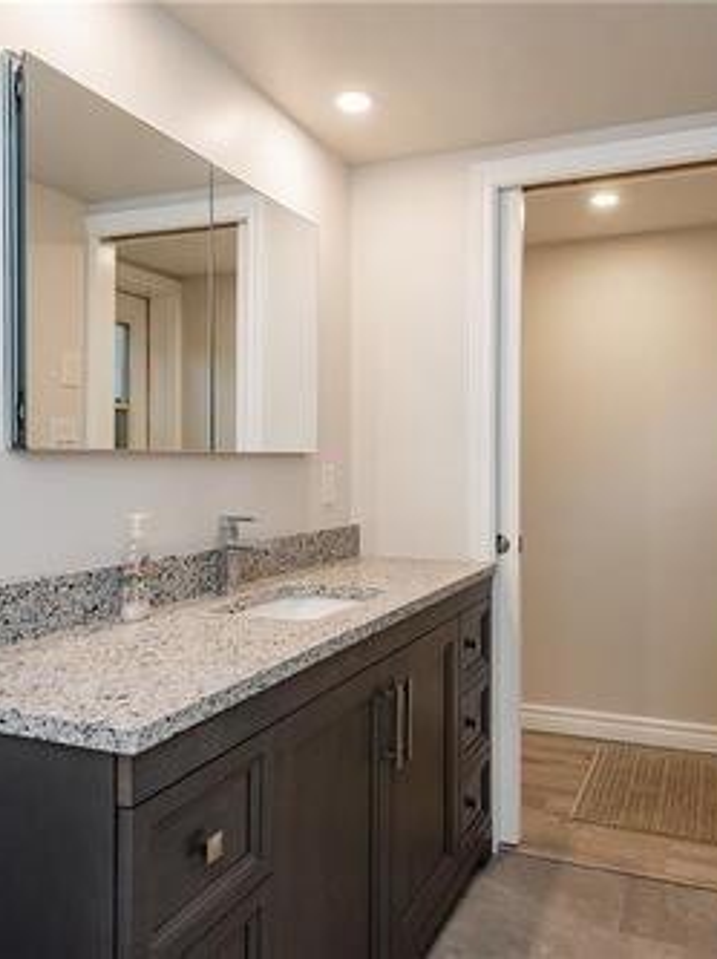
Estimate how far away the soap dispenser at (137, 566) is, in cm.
165.4
